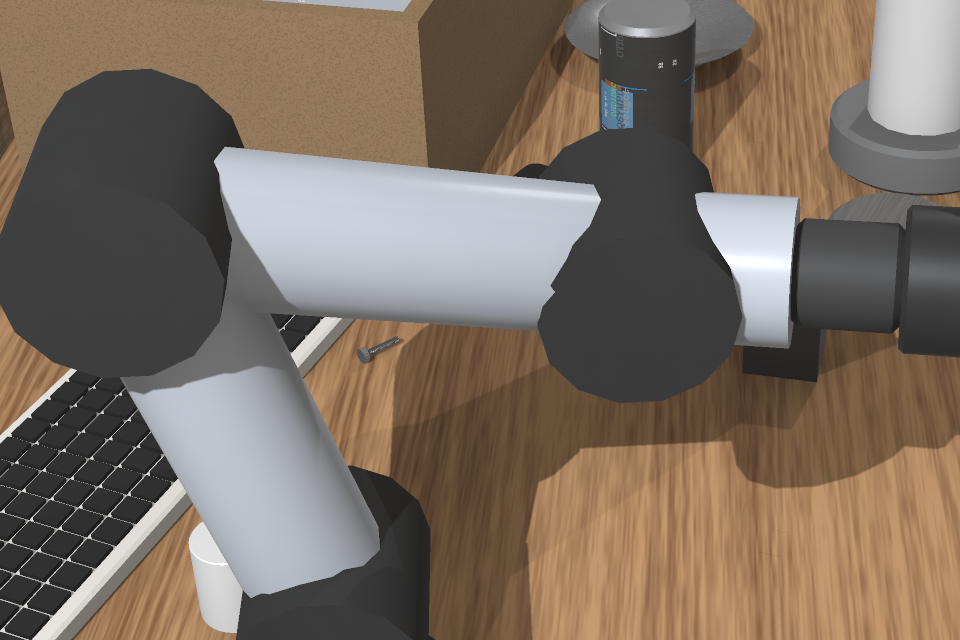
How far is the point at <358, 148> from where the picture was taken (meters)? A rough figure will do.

1.20

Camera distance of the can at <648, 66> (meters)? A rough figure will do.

1.23

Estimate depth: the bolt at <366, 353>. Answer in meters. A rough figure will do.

1.13

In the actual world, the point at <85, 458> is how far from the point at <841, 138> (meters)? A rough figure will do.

0.57

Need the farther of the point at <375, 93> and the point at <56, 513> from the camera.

point at <375, 93>

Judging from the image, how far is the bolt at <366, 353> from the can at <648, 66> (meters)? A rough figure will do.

0.28

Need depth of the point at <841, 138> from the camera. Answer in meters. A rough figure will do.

1.28

